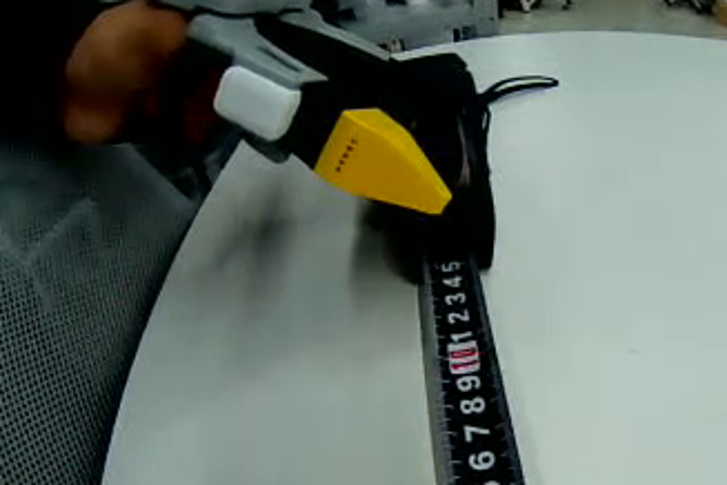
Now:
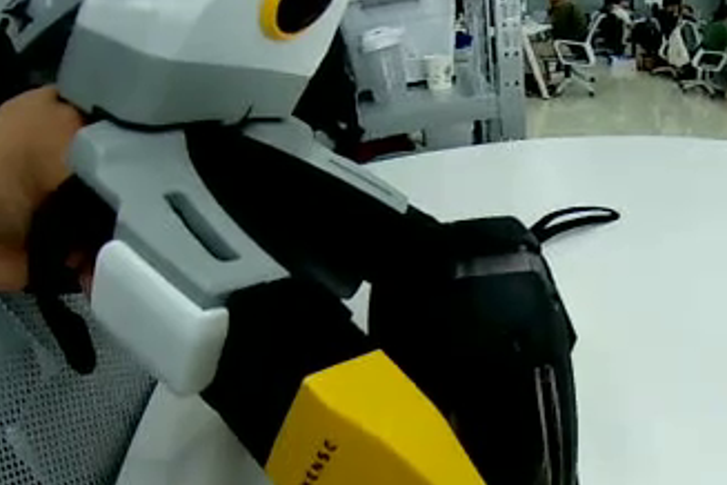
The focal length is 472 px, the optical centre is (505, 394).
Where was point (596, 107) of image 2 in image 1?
[578, 20]
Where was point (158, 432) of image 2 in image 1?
[200, 247]
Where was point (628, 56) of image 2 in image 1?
out of view
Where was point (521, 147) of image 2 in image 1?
[489, 43]
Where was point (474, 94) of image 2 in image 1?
[451, 6]
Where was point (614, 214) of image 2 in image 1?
[555, 82]
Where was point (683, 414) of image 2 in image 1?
[588, 190]
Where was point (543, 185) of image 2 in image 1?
[502, 67]
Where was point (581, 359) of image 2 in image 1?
[517, 163]
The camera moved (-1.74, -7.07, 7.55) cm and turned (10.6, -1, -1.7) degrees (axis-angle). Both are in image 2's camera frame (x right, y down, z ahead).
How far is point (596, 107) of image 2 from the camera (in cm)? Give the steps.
In image 1: (578, 20)
Lens distortion: too large to triangulate
Estimated depth ≈ 343.1 cm
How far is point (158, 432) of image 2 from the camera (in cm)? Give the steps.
In image 1: (200, 247)
Lens distortion: too large to triangulate
Estimated depth ≈ 18.4 cm
